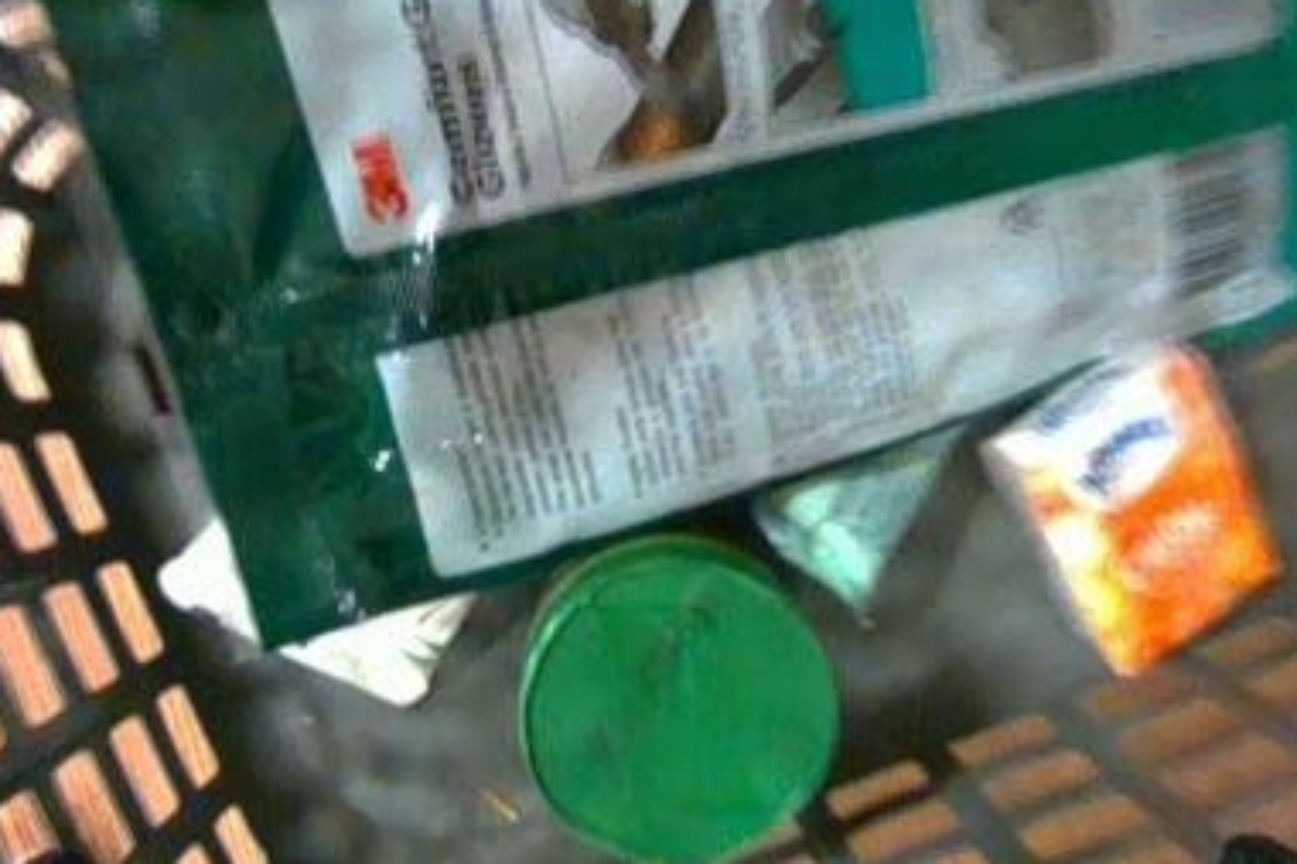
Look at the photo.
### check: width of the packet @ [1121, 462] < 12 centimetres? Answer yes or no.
Yes.

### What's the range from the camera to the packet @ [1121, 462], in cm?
28.7 centimetres.

